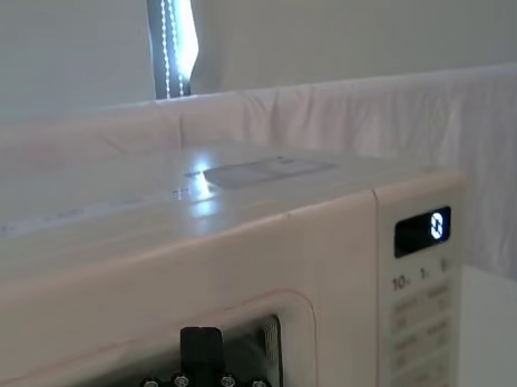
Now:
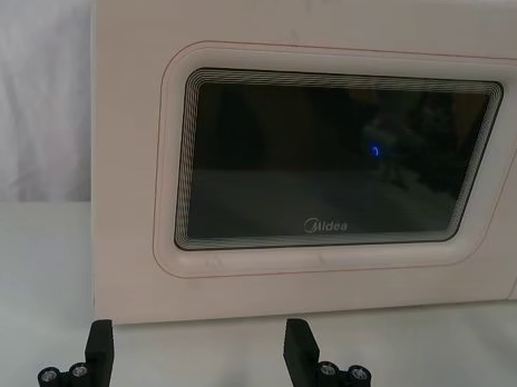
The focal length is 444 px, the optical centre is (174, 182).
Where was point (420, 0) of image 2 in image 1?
[110, 277]
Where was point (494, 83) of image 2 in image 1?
[260, 320]
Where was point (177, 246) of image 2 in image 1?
out of view
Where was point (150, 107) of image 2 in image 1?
out of view
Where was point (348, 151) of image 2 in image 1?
out of view
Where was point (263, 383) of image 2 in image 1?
out of view
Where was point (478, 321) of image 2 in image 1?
out of view
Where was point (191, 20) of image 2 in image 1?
out of view
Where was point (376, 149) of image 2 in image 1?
out of view
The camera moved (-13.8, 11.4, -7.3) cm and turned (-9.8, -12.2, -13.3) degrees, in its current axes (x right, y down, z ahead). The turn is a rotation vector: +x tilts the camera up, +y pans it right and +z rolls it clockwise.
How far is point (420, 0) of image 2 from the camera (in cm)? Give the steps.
In image 1: (110, 277)
Lens distortion: small
With the camera's turn undone = (110, 277) rotated by (9.8, 12.2, 13.3) degrees = (194, 194)
Disparity in x = 194 − 420 = -226 px
Pixels from centre = 194 − 174 = 20 px
Depth = (focal length × move right − pixels from centre × move ahead) ÷ disparity = (444 × (-13.8) − 20 × (-7.3)) ÷ (-226) = (-6127.2 − (-146)) ÷ (-226) = -5981.2 ÷ (-226) = 26.5 cm
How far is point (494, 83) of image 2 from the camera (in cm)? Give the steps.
In image 1: (260, 320)
Lens distortion: small
With the camera's turn undone = (260, 320) rotated by (9.8, 12.2, 13.3) degrees = (330, 273)
Disparity in y = 273 − 83 = 190 px
Pixels from centre = 273 − 182 = 91 px
Depth = (focal length × move down − pixels from centre × move ahead) ÷ disparity = (444 × 11.4 − 91 × (-7.3)) ÷ 190 = (5061.6 − (-664.3)) ÷ 190 = 5725.9 ÷ 190 = 30.1 cm
